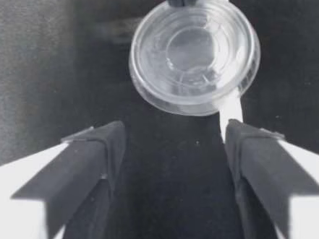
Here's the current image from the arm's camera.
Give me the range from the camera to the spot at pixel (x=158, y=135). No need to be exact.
Roughly 19 cm from the viewpoint.
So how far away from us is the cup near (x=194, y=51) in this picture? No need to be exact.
It's roughly 18 cm from the lens.
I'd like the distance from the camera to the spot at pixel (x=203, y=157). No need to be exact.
That's 19 cm.
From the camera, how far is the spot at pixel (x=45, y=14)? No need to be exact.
Close to 22 cm.
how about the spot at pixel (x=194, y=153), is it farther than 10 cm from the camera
yes
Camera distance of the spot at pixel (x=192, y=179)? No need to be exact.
About 18 cm.
